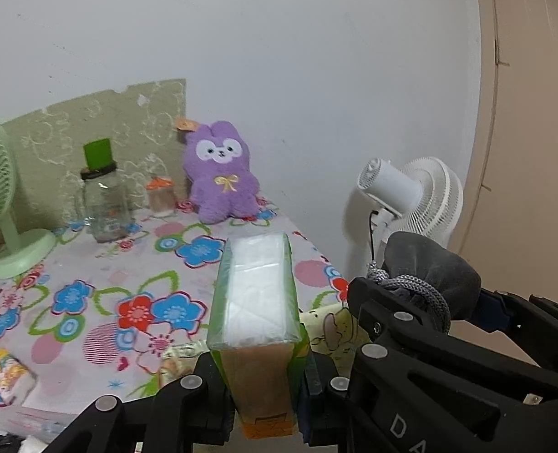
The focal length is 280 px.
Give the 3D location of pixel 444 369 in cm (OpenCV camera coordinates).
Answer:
(4.7, 3.8, 6.0)

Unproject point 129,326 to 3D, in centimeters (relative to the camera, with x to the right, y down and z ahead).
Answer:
(-17.7, 11.5, 28.2)

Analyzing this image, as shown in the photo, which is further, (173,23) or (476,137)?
(476,137)

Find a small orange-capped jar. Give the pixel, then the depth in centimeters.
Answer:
[160,196], 51.3 centimeters

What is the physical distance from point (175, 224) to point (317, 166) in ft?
1.332

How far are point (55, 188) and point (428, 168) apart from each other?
90.8 centimetres

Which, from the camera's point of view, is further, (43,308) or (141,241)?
(141,241)

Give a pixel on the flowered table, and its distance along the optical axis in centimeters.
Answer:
(114,267), 38.5 centimeters

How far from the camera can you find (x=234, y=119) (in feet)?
1.955

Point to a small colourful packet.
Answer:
(7,376)

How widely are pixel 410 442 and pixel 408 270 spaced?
8.7 cm

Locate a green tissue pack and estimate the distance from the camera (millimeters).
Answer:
(257, 303), 71 millimeters

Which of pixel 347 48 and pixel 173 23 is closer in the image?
pixel 173 23

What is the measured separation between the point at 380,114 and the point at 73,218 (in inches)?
33.43

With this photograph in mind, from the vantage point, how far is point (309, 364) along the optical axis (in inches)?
3.19

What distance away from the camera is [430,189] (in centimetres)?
62.4

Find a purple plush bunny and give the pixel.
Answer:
(221,171)

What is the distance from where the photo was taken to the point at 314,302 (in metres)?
0.335

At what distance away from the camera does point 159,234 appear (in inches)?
18.91

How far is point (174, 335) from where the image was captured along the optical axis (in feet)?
0.910

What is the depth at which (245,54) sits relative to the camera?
1.751 ft

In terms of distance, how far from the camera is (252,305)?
71 millimetres
